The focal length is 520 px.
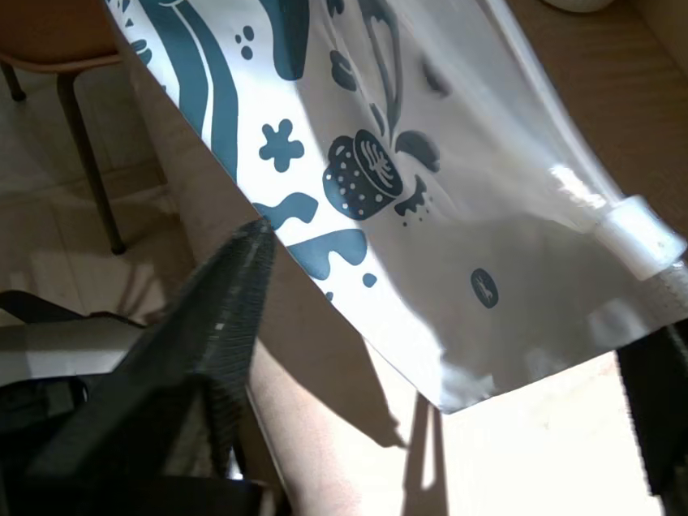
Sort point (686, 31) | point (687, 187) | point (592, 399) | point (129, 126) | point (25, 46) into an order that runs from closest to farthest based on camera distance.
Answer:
1. point (592, 399)
2. point (687, 187)
3. point (686, 31)
4. point (25, 46)
5. point (129, 126)

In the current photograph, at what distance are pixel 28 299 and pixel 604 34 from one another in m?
0.781

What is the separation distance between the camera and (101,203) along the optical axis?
2.991 feet

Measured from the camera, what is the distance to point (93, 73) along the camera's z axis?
3.928ft

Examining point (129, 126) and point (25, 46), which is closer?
point (25, 46)

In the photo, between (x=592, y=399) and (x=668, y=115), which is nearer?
(x=592, y=399)

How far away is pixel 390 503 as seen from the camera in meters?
0.229

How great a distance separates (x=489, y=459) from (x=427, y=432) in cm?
3.2

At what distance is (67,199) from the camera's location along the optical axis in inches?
42.33

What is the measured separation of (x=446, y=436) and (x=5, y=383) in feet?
2.166

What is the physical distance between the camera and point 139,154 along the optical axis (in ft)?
3.713

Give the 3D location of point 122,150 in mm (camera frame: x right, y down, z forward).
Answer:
(-456, -224, 1130)

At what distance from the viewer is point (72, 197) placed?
42.41 inches

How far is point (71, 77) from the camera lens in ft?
2.272

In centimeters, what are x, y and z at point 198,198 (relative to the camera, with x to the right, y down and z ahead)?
(-7.6, -3.2, 28.6)

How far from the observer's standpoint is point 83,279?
101.8 cm

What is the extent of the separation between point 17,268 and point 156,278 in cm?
24.3

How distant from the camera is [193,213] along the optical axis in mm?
287

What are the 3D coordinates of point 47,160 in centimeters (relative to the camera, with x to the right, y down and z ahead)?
(-59.3, -19.7, 110.4)

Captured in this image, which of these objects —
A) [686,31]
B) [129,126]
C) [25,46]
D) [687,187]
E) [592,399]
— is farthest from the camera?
[129,126]

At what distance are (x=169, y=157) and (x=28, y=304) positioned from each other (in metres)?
0.589

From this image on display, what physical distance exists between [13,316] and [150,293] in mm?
274

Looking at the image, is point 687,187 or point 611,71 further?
point 611,71
